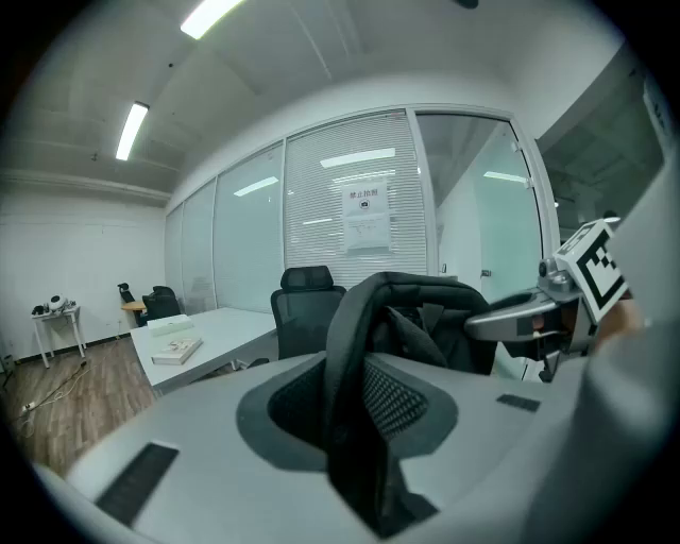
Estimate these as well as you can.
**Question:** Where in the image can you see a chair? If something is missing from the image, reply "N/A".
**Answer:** (306, 308)

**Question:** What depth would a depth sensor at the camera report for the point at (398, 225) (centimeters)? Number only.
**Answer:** 95.5

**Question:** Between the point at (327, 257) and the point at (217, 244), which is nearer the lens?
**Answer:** point at (327, 257)

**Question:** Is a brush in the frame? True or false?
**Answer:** False

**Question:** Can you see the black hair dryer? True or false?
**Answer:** False

